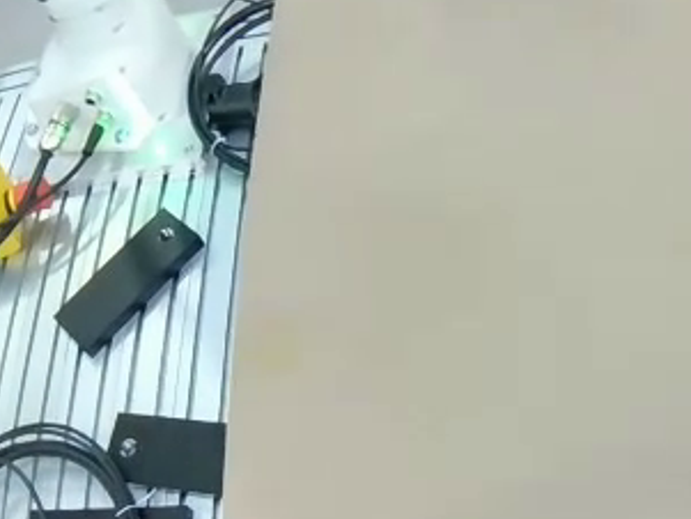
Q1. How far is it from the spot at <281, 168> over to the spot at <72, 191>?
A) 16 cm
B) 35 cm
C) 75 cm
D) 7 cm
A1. B

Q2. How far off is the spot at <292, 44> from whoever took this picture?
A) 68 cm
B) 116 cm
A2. A

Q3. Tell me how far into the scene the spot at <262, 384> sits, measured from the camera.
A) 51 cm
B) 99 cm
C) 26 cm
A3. A

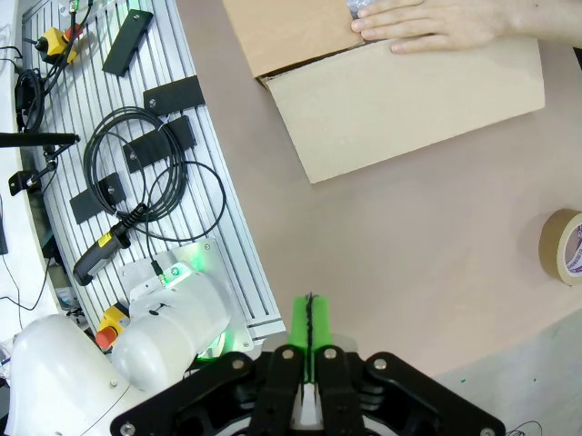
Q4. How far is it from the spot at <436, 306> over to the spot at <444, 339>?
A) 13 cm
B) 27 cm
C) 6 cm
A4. C

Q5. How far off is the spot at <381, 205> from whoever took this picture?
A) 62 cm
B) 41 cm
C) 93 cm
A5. B

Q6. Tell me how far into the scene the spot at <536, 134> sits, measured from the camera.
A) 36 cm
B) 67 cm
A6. A

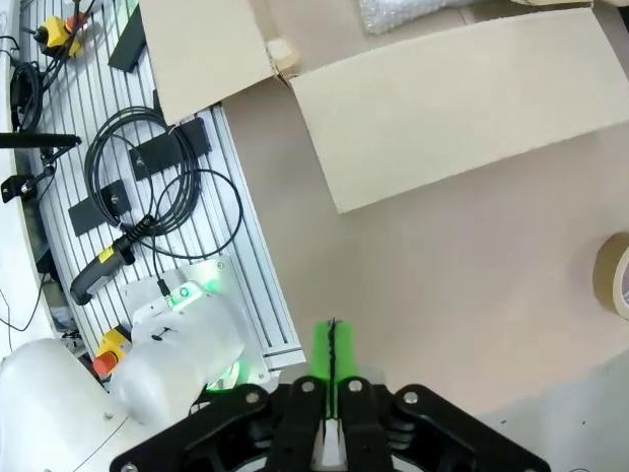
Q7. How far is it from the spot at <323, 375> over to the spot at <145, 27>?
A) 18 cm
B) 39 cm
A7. B

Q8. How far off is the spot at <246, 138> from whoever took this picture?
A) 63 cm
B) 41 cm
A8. B

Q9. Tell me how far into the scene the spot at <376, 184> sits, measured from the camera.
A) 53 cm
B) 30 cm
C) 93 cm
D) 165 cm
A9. B

